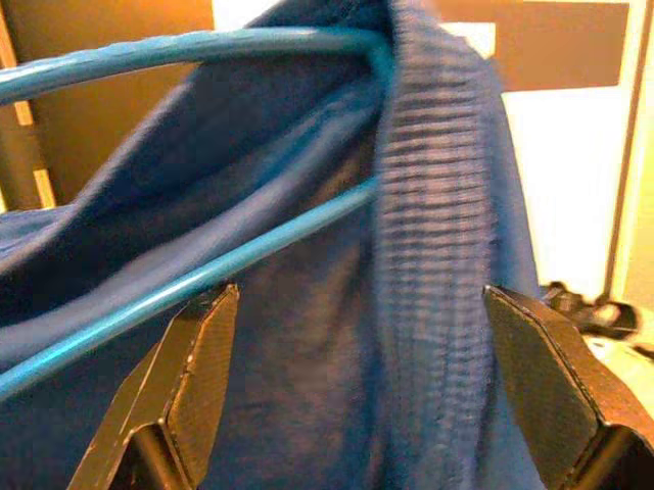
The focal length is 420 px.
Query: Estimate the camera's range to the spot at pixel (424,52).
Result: 9.7 cm
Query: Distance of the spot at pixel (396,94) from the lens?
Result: 9.9 cm
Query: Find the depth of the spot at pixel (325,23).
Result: 10.0 cm
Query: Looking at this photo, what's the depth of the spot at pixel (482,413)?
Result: 10.7 cm
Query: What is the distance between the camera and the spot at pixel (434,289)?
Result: 10.7 cm
